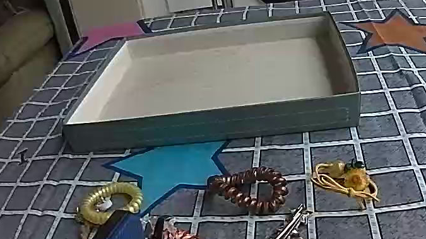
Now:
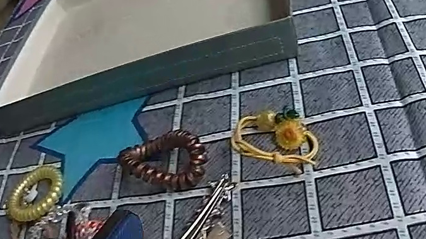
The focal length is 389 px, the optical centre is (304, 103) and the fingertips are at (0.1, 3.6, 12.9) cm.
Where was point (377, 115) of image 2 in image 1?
[422, 172]
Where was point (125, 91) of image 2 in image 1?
[203, 133]
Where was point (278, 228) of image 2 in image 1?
out of view
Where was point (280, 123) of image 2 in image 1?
[348, 171]
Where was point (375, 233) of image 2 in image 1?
out of view
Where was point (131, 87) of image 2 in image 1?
[210, 131]
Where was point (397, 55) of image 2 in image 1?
out of view
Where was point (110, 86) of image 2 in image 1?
[187, 128]
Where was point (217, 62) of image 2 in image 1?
[291, 121]
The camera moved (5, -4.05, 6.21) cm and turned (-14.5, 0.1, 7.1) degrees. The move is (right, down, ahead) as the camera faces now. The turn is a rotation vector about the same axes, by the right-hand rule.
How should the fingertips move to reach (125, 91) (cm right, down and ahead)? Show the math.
Match in image 1: (203, 133)
Lens distortion: too large to triangulate
Estimated depth: about 28.1 cm
Right of the camera: about -14.0 cm
Down from the camera: about -1.0 cm
From the fingertips = (right, down, depth) - fingertips = (-14.0, -1.0, 28.1) - (0.1, 3.6, 12.9) = (-14.1, -4.6, 15.2) cm
Between the fingers? no
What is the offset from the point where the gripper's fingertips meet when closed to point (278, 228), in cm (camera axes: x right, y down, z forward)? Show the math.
Match in image 1: out of view, so can't triangulate
Estimated depth: about 19.9 cm
Right of the camera: about -1.4 cm
Down from the camera: about 6.6 cm
From the fingertips = (right, down, depth) - fingertips = (-1.4, 6.6, 19.9) - (0.1, 3.6, 12.9) = (-1.5, 3.0, 7.0) cm
Between the fingers? no
